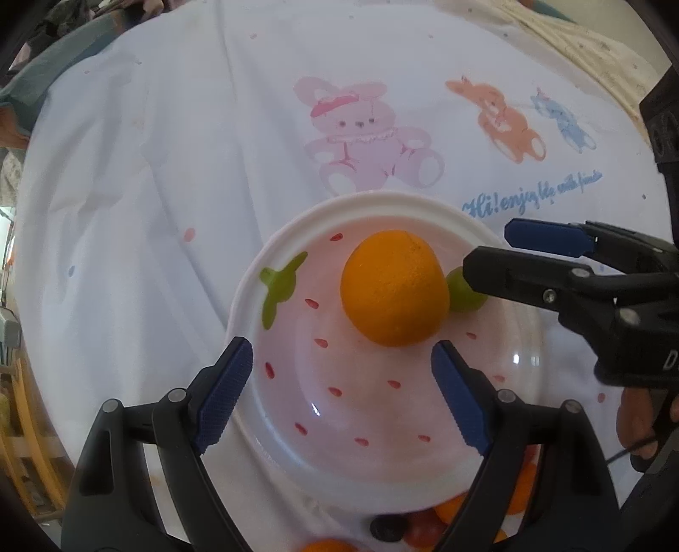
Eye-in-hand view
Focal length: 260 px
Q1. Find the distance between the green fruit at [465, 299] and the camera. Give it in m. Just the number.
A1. 0.149

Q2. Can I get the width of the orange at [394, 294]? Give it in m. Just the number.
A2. 0.053

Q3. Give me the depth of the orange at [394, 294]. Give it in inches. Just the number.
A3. 4.7

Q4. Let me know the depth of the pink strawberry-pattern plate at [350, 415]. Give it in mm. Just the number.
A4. 139

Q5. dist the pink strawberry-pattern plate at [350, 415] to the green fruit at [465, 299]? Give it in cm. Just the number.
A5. 9.9

